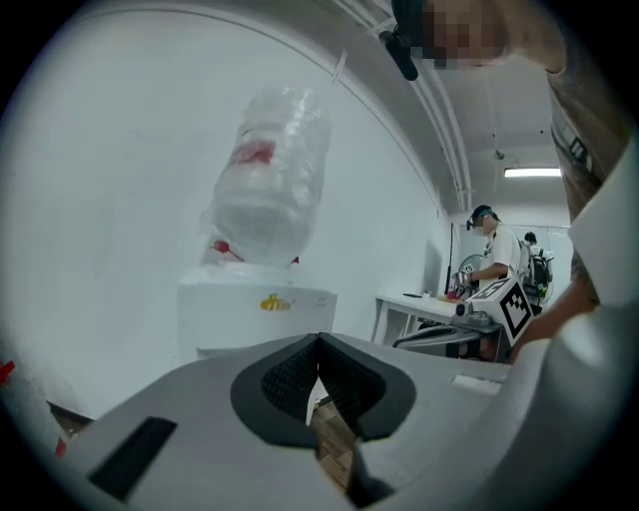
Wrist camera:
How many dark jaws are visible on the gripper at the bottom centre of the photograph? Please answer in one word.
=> Two
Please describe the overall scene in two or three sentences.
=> A wide-angle view shows a pair of dark, textured gripper jaws in front of a white machine with a large clear plastic-wrapped bottle on top, set against a white wall. On the right, one person stands close to the camera, while others are farther back near a white table. A block bearing a black-and-white square marker is also visible on the right.
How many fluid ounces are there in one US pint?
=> There are 16 US fluid ounces in one US pint.
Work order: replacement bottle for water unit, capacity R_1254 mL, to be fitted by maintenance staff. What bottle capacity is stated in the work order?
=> R_1254 mL
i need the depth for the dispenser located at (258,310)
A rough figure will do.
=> 223 millimeters
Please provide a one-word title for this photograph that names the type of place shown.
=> Workroom
